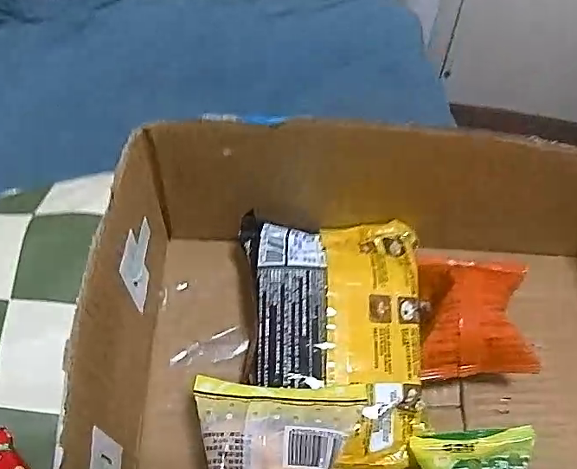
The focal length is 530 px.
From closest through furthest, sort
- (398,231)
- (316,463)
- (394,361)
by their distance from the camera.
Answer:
(316,463) < (394,361) < (398,231)

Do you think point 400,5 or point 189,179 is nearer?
point 189,179

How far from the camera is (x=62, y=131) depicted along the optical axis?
946mm

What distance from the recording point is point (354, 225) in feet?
1.13

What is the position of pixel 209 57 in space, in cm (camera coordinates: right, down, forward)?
(-16.6, -39.2, 111.1)

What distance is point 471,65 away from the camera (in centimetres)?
168.8

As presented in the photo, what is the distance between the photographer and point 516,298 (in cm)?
34.0

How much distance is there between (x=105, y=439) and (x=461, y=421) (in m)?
0.20

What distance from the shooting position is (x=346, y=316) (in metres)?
0.29

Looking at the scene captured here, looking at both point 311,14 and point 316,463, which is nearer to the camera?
point 316,463

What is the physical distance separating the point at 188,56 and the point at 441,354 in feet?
3.26

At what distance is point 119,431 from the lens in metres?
0.24

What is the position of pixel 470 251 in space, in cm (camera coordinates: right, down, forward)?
(12.9, 0.9, 36.2)

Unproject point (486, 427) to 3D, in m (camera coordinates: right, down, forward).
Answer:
(0.120, 0.111, 0.287)

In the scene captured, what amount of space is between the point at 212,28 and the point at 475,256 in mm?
1022

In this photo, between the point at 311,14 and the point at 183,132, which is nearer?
the point at 183,132

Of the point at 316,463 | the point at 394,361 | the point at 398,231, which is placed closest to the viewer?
the point at 316,463

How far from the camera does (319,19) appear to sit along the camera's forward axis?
4.077 feet

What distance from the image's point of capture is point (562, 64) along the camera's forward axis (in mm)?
1666

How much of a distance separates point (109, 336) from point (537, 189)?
0.27m

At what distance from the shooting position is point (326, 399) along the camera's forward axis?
9.71 inches

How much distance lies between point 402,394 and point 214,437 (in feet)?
0.33

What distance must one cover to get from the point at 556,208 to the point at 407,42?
1.00 meters
